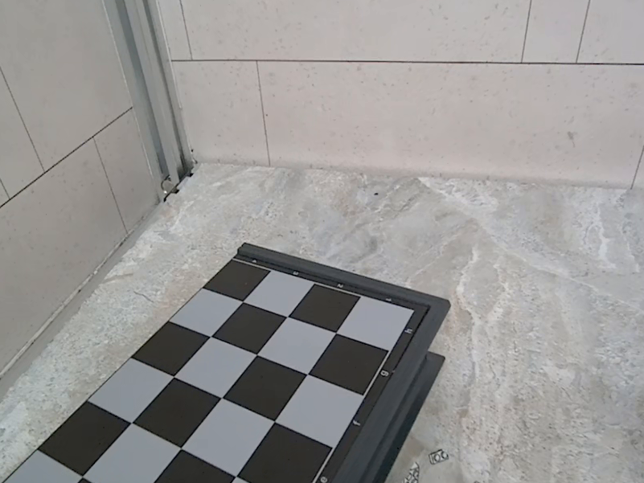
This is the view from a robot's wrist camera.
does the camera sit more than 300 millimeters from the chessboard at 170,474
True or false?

false

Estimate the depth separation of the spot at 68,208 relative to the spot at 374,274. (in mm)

approximately 78 millimeters

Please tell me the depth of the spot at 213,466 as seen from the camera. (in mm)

approximately 199 millimeters

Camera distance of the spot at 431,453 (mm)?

approximately 224 millimeters

